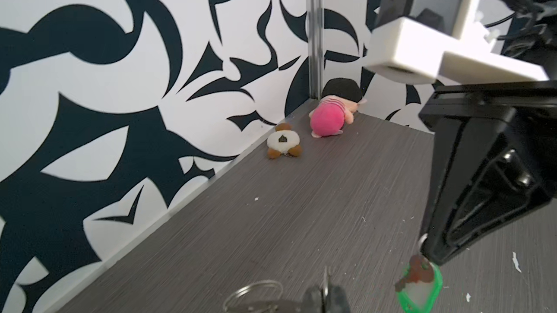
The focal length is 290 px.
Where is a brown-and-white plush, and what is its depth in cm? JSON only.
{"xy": [284, 141], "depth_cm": 67.6}
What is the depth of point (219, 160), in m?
0.669
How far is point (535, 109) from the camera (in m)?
0.150
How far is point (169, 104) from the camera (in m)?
0.527
